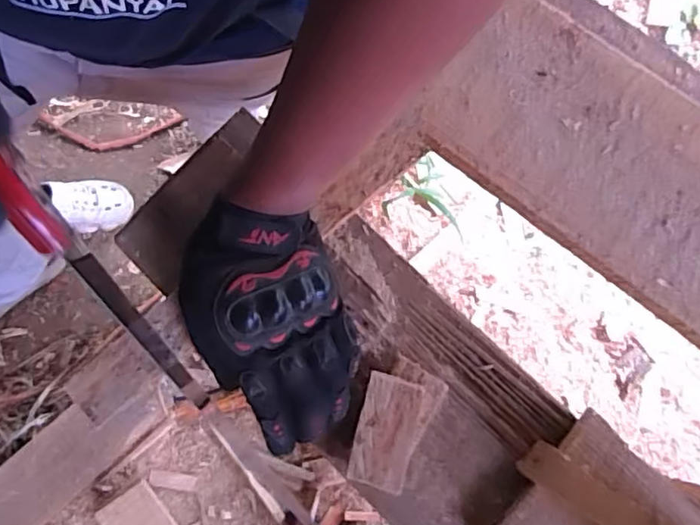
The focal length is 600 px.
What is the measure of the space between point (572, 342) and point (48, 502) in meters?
1.077

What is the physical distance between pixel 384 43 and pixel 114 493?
987 mm

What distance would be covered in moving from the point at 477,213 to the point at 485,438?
1.076 m

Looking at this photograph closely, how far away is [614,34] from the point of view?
1.874 ft

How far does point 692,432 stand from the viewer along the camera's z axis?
145.5 cm

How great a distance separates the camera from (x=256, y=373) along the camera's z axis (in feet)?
1.369

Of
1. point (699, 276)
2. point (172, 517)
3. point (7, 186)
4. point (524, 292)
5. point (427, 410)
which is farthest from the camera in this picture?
point (524, 292)

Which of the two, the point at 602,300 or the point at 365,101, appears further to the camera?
the point at 602,300

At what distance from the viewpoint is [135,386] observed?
1.442 feet

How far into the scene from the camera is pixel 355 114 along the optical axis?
33.2 cm

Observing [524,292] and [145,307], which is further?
[524,292]

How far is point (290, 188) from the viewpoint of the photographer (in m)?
0.371

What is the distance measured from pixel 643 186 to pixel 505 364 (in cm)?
18.7

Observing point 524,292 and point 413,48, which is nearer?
point 413,48

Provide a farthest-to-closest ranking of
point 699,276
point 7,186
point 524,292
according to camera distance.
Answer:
point 524,292 → point 699,276 → point 7,186

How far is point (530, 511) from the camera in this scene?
18.51 inches

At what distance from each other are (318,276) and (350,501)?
2.549 feet

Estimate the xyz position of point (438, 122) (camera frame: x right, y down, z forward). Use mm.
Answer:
(71, -120, 517)

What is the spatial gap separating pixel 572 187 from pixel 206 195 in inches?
11.73

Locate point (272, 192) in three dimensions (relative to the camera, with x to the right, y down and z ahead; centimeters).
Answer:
(-5.0, -4.5, 37.3)

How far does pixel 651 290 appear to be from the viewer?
52.4 centimetres

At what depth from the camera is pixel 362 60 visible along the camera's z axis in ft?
1.008

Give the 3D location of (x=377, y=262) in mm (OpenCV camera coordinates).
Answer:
(18, -2, 499)
